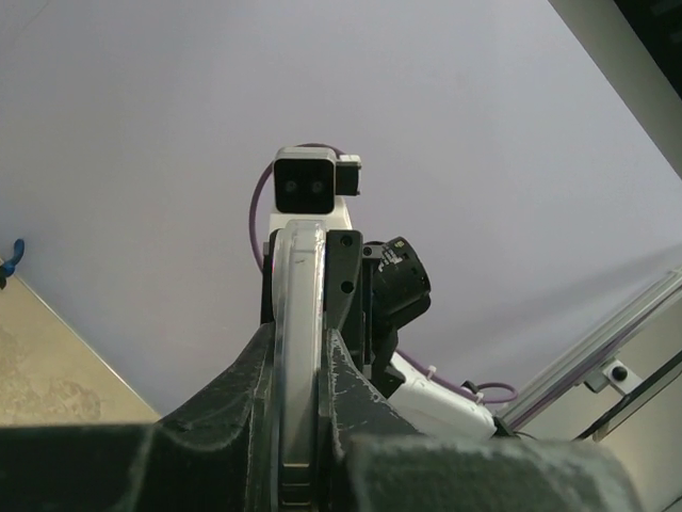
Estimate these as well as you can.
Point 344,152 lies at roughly 768 mm from the camera.
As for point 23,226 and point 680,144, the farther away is point 680,144.
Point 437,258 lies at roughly 797 mm from the camera.
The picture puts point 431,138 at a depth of 768 mm.
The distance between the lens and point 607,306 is 821 mm.
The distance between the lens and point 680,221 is 803 mm.
